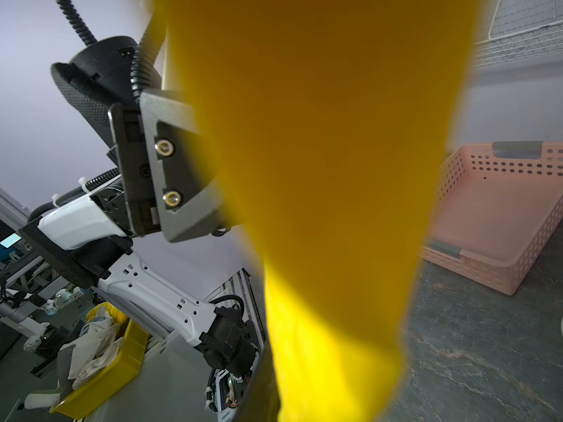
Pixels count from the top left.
Find the depth of the spot at pixel (178, 137). Use m.
Answer: about 0.108 m
Of the spot at pixel (179, 193) and the spot at pixel (89, 203), which is a longer way from the camera?
Answer: the spot at pixel (89, 203)
If I'm looking through this camera, how far away is the spot at pixel (439, 256)? Use m.
Answer: about 0.424 m
I want to know how far the spot at pixel (556, 115) is from the camera. Use m.
Answer: about 0.438 m
Distance of the spot at pixel (45, 131) relative to the spot at pixel (439, 256)? Use m.
Answer: about 0.879 m
Find the depth of the spot at pixel (45, 131). Use m.
Answer: about 0.569 m
What depth would a depth sensor at the camera report for the spot at pixel (315, 337)? Use m.
Answer: about 0.068 m
